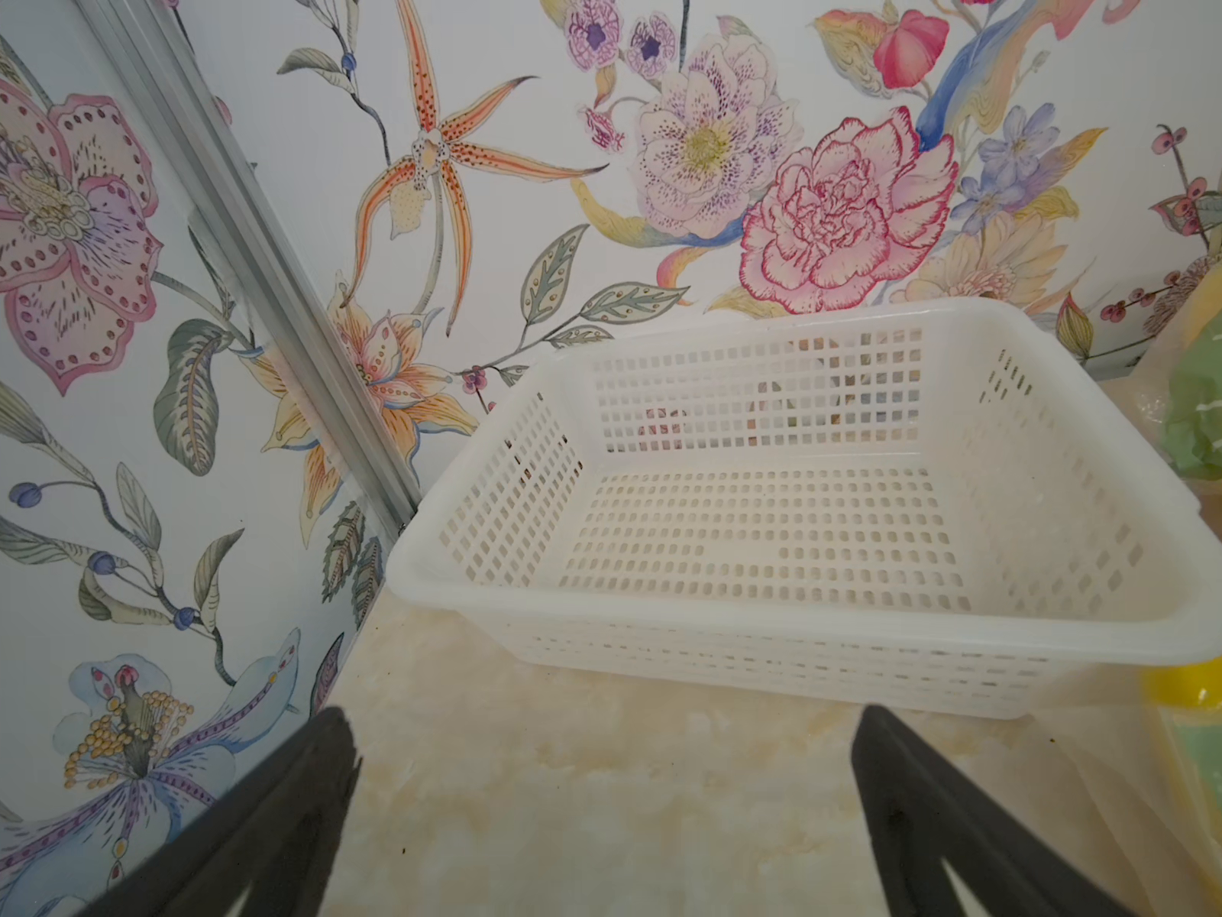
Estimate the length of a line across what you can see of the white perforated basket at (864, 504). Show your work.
True span ≈ 24.8 cm
Edges: (807, 694), (852, 311)
Span in the image = √((852 − 807)² + (694 − 311)²) = 386 px
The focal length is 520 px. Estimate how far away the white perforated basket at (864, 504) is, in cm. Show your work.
Distance from the camera = focal length × true span ÷ span in the image = 520 × 24.8 ÷ 386 = 33.4 cm
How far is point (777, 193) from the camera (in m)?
0.382
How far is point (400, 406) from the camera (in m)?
0.494
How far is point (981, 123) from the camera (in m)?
0.353
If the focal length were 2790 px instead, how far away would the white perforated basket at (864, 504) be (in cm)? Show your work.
Distance from the camera = focal length × true span ÷ span in the image = 2790 × 24.8 ÷ 386 = 179.3 cm
